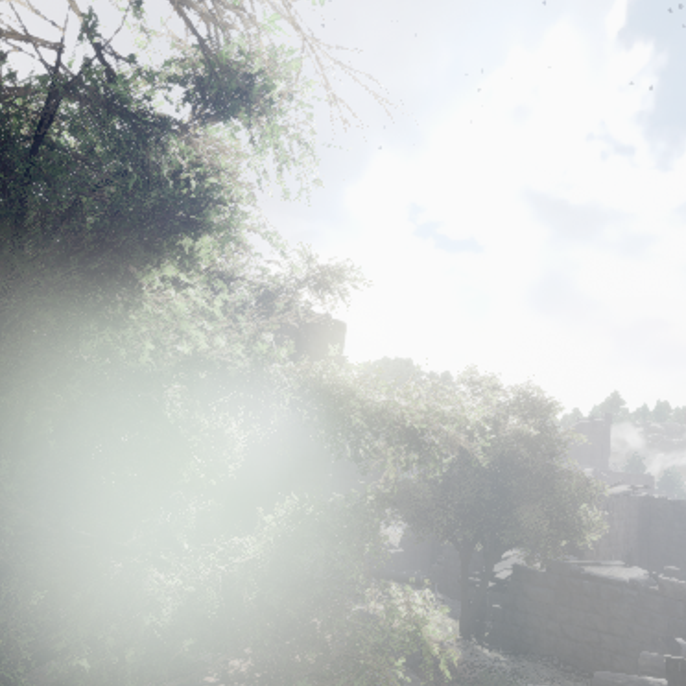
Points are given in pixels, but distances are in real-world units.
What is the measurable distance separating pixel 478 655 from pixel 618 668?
11.6 feet

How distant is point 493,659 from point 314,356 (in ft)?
36.9

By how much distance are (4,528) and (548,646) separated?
54.8 ft

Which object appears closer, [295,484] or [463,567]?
[463,567]

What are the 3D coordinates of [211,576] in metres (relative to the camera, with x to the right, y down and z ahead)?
(-0.91, 1.61, 3.88)

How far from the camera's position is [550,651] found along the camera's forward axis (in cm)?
1603

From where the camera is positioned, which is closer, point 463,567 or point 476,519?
point 476,519

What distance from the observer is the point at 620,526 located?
3015cm

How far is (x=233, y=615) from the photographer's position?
3483mm

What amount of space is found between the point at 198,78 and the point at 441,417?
295 centimetres

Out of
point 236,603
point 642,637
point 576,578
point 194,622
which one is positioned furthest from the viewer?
point 576,578

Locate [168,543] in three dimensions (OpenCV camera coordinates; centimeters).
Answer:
(-135, 156, 437)

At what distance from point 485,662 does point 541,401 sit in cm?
731

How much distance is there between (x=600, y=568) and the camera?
21600 mm

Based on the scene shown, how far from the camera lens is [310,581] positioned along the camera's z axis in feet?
11.7

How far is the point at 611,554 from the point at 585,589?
15.1m

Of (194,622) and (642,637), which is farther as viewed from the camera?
(642,637)

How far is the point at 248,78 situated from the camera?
3.59 meters

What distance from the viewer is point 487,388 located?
54.1ft

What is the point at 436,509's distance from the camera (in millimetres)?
15452

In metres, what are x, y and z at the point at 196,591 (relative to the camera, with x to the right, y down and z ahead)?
(-0.97, 1.65, 3.73)

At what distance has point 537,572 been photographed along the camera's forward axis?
16.8 m

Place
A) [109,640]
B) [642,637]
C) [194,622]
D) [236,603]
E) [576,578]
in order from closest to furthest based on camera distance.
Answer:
1. [109,640]
2. [194,622]
3. [236,603]
4. [642,637]
5. [576,578]
